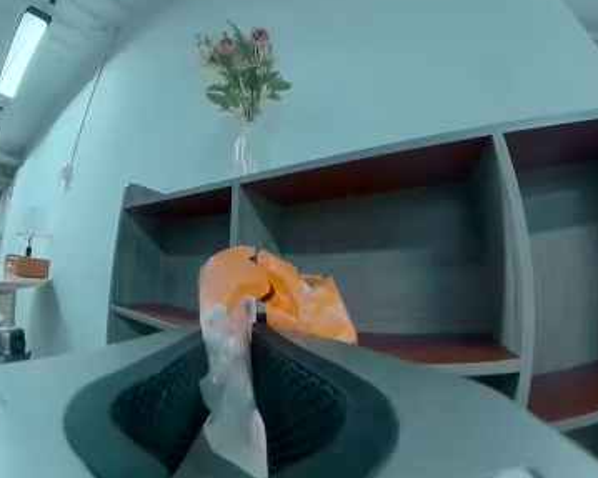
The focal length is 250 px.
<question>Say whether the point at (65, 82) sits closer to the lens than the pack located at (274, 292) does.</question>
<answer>Nope.</answer>
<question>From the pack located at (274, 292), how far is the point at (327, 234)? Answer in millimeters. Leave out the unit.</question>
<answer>301</answer>
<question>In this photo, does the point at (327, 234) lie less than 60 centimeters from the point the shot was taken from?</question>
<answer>Yep.</answer>
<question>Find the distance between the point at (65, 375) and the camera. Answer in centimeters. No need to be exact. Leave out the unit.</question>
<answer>5</answer>
